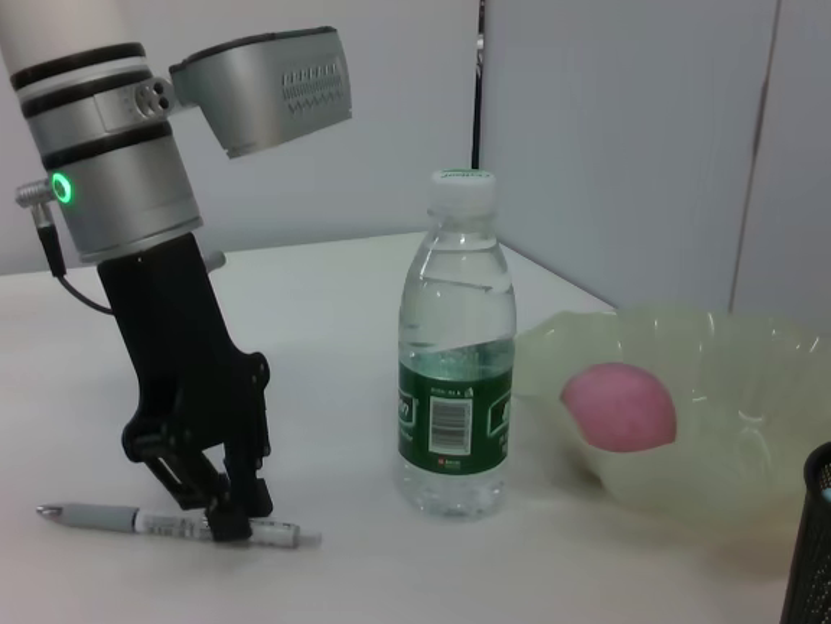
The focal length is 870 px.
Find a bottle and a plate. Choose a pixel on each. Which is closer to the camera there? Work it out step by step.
Bottle: pixel (456, 383), depth ≈ 43.2 cm
Plate: pixel (730, 367), depth ≈ 57.1 cm
Depths: 43.2 < 57.1
Closer: bottle
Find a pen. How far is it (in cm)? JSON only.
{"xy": [175, 525], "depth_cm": 44.8}
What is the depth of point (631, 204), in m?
0.72
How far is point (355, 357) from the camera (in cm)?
66.3
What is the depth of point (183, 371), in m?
0.38
